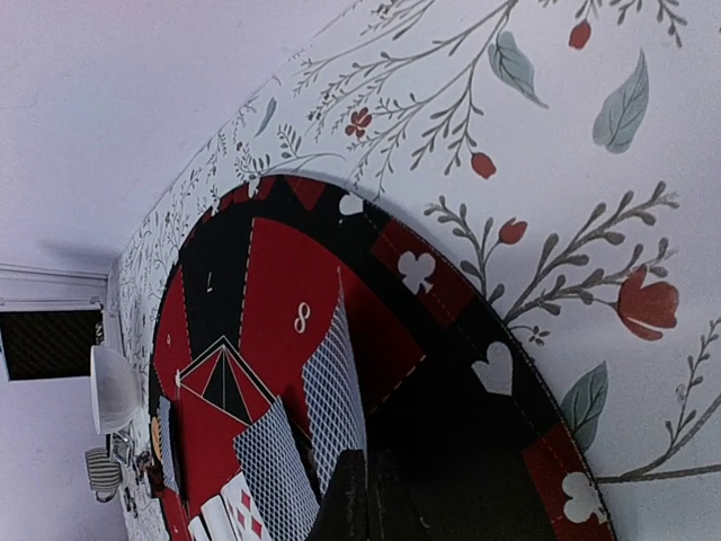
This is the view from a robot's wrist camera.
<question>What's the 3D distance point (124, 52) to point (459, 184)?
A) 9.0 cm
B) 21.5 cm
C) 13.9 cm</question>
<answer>B</answer>
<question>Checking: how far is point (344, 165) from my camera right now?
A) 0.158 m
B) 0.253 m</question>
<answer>A</answer>
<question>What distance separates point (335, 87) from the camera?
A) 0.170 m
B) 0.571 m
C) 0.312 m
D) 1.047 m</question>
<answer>A</answer>
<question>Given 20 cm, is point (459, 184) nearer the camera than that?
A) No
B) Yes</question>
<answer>B</answer>
